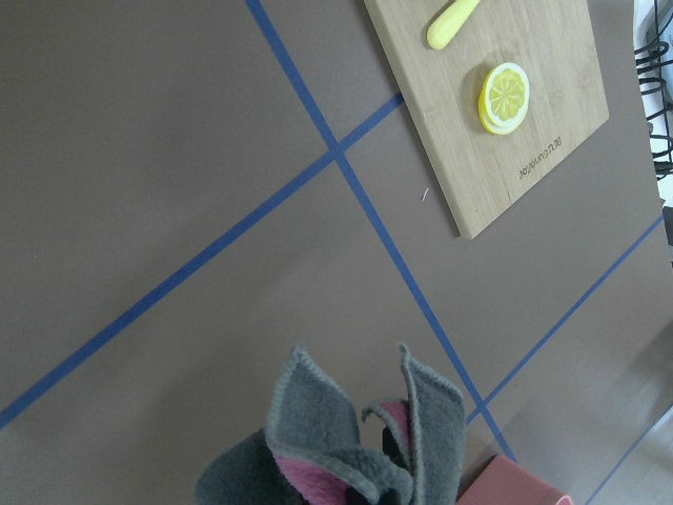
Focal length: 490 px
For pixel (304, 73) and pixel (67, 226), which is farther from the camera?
pixel (304, 73)
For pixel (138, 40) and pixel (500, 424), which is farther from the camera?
pixel (500, 424)
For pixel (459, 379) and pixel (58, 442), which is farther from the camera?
pixel (459, 379)
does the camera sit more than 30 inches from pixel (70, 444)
no
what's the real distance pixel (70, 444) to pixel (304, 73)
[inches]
13.6 inches
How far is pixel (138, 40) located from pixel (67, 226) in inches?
5.4 inches
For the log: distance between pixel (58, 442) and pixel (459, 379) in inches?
16.5 inches
